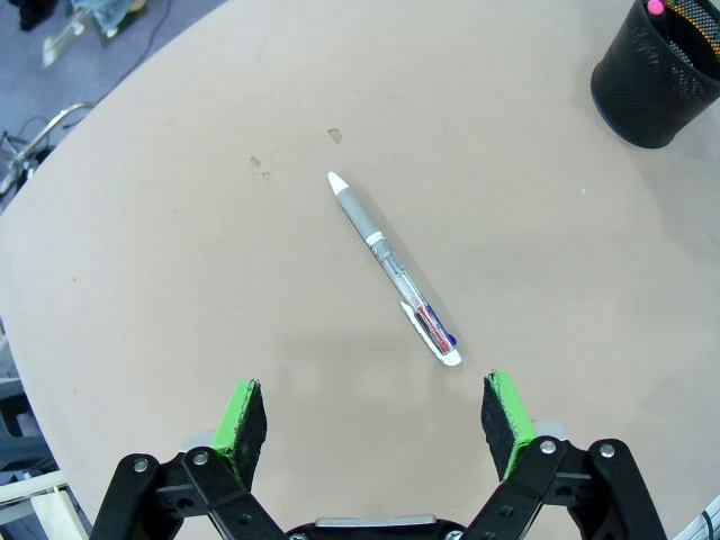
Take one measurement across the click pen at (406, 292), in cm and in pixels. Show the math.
Physical span ≈ 14.0 cm
Opposite edges: (327, 176), (456, 364)
Span in the image = √((456 − 327)² + (364 − 176)²) = 228 px
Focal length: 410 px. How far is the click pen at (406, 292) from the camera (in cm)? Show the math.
Distance from the camera = focal length × physical span ÷ span in the image = 410 × 14.0 ÷ 228 = 25.2 cm
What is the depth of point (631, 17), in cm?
15.7
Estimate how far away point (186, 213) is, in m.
0.271
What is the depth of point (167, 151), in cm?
28.0
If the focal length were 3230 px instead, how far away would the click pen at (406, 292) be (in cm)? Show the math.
Distance from the camera = focal length × physical span ÷ span in the image = 3230 × 14.0 ÷ 228 = 198.3 cm
